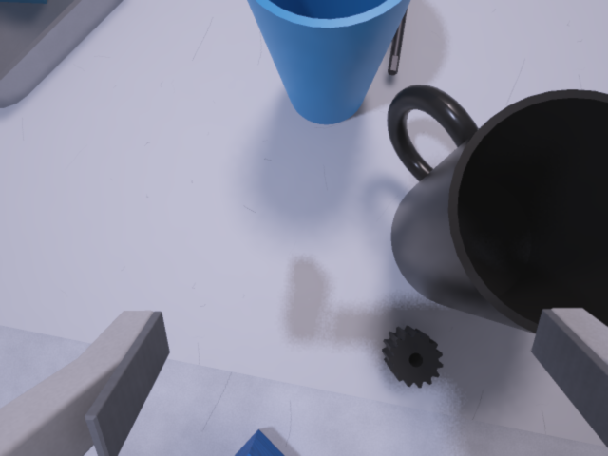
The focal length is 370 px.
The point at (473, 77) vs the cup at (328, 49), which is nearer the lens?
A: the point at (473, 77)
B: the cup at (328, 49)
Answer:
B
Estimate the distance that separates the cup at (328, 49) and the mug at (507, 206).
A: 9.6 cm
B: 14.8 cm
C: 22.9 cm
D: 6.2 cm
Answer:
B
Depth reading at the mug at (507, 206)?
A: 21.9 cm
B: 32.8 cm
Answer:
A
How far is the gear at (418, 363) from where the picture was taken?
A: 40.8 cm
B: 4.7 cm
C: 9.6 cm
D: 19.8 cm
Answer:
D
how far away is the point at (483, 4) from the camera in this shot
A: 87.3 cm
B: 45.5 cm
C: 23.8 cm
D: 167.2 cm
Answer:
C
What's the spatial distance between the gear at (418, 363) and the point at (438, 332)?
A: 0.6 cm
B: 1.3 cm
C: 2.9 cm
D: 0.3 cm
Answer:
C
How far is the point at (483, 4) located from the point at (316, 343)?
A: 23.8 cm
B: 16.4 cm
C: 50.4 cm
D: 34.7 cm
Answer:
A
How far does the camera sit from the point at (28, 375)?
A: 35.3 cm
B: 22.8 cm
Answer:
B
